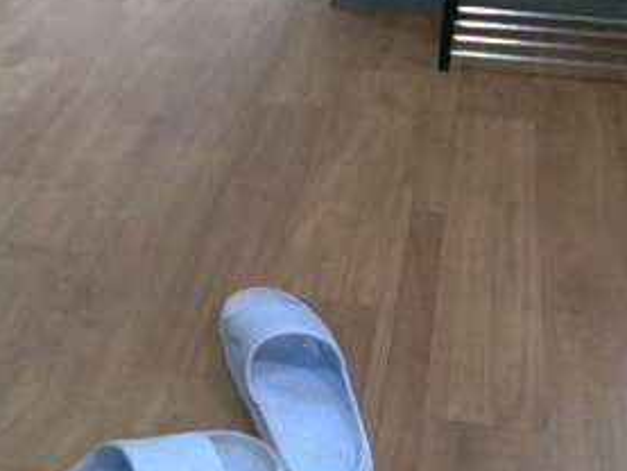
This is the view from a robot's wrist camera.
whats closer to the camera the spot at pixel 232,157 or the spot at pixel 381,16
spot at pixel 232,157
Measure the spot at pixel 381,16 to the spot at pixel 388,78, straight line. I need it in m. Digits only.
0.25
How far does the camera sit from the spot at pixel 388,78 in m? Digits only.
1.38
Depth estimate for the spot at pixel 100,379, please. I need it in m. Digits only.
0.82
In this picture, how far from the camera is the spot at pixel 535,62 in m? Digits only.
1.42
How far from the camera would you say the spot at pixel 170,395 is in m? Digits only.
0.81
Tell me if the spot at pixel 152,53 is nearer to the camera than 2 m. Reply YES or NO.
YES.
Work out how far the spot at pixel 152,53 is from the spot at pixel 100,379. I need it in m. Digits only.
0.75
